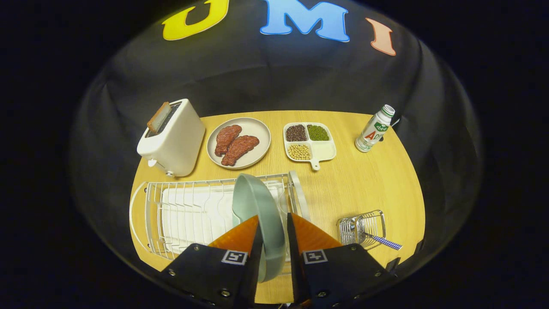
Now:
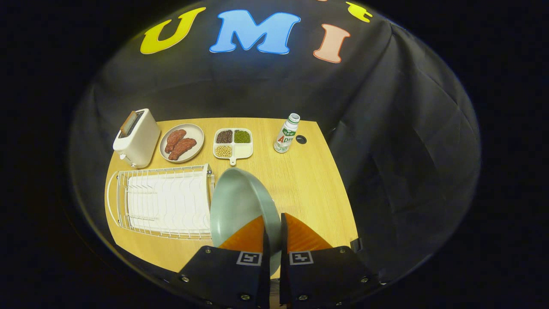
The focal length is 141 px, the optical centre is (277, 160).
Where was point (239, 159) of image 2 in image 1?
[322, 161]
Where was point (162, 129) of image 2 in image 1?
[208, 126]
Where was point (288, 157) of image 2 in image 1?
[372, 157]
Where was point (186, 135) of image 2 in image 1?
[242, 132]
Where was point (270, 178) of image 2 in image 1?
[360, 184]
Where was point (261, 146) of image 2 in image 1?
[342, 145]
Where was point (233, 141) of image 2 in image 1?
[309, 139]
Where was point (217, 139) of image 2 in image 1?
[287, 136]
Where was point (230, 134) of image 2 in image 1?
[302, 130]
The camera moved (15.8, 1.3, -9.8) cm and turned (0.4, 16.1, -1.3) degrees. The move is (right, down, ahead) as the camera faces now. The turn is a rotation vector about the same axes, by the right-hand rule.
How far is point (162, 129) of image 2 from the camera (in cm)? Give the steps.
Same point in image 1: (208, 126)
Lens distortion: too large to triangulate
Depth by eye ≈ 50.2 cm
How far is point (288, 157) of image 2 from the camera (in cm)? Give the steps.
Same point in image 1: (372, 157)
Lens distortion: too large to triangulate
Depth by eye ≈ 58.1 cm
